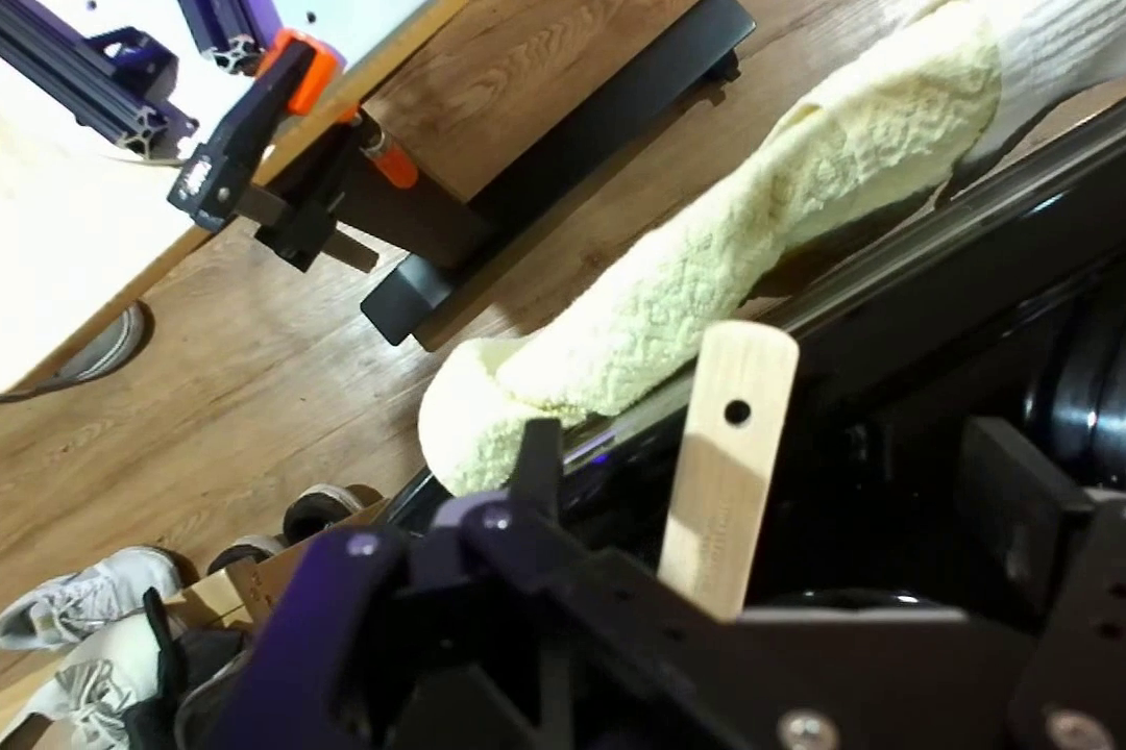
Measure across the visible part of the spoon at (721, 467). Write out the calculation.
True span ≈ 2.1 cm
Edge pixels: (678, 458), (772, 478)
Apparent span = √((772 − 678)² + (478 − 458)²) = 96 px
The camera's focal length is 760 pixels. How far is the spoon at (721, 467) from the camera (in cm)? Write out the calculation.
Depth = focal length × true span / apparent span = 760 × 2.1 / 96 = 16.6 cm
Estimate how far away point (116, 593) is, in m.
1.15
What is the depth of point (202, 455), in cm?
126.3
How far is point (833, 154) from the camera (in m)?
0.28
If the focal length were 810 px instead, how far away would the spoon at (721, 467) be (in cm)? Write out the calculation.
Depth = focal length × true span / apparent span = 810 × 2.1 / 96 = 17.7 cm
